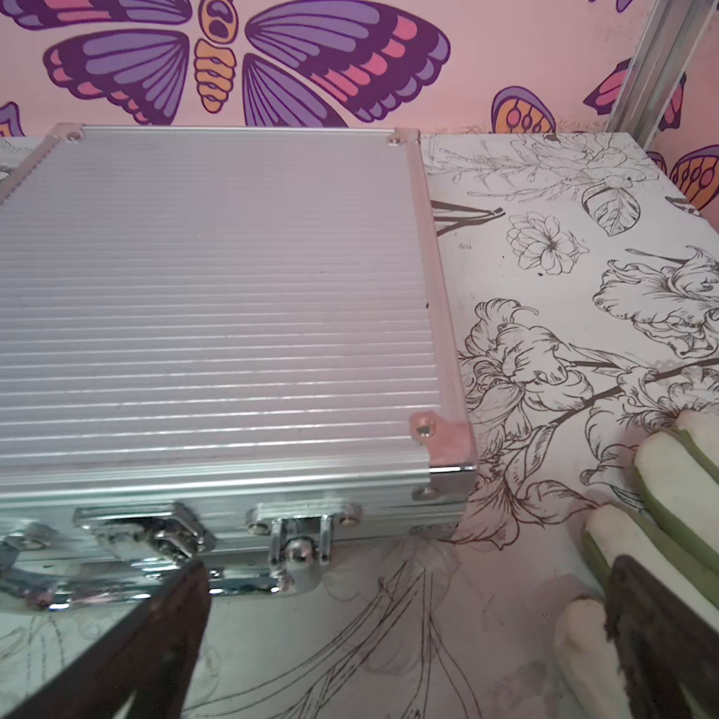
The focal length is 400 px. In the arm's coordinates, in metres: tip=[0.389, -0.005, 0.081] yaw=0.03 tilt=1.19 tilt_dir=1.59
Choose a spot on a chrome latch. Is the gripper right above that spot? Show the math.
Chrome latch: at (152, 532)
Going straight down, the gripper lands at: (403, 638)
Error right in the picture ~ -0.077 m
Error up in the picture ~ 0.016 m
Picture right, in the arm's axes = (cos(yaw), sin(yaw)) = (cos(0.03), sin(0.03)) = (1.000, 0.030)
Picture up, in the arm's axes = (-sin(yaw), cos(yaw)) = (-0.030, 1.000)
Move = error right * picture right + error up * picture up = -0.077 * (1.000, 0.030) + 0.016 * (-0.030, 1.000) = (-0.077, 0.014) m
Target = tip + move = (0.389, -0.005) + (-0.077, 0.014) = (0.312, 0.009) m
Length of the move = sqrt((-0.077)**2 + 0.014**2) = 0.078 m
Lined up (within 0.02 m)? 0.078 >= 0.02, so no
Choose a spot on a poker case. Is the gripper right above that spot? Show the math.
Poker case: at (152, 380)
Going straight down, the gripper lands at: (403, 638)
Error right in the picture ~ -0.086 m
Error up in the picture ~ 0.057 m
Picture right, in the arm's axes = (cos(yaw), sin(yaw)) = (cos(0.03), sin(0.03)) = (1.000, 0.030)
Picture up, in the arm's axes = (-sin(yaw), cos(yaw)) = (-0.030, 1.000)
Move = error right * picture right + error up * picture up = -0.086 * (1.000, 0.030) + 0.057 * (-0.030, 1.000) = (-0.088, 0.054) m
Target = tip + move = (0.389, -0.005) + (-0.088, 0.054) = (0.301, 0.049) m
Length of the move = sqrt((-0.088)**2 + 0.054**2) = 0.103 m
Lined up (within 0.02 m)? 0.103 >= 0.02, so no
